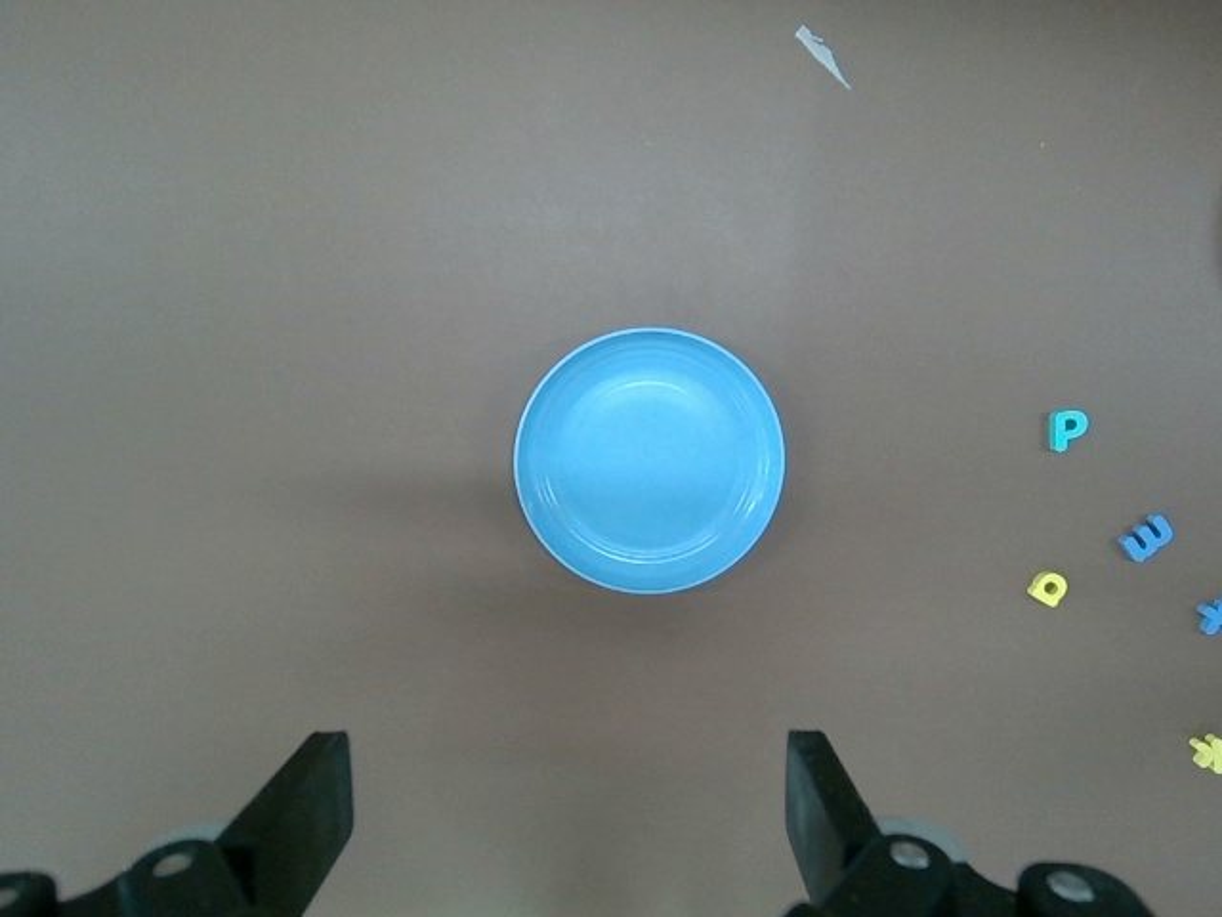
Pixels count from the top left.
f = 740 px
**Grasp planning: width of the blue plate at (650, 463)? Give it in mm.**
198

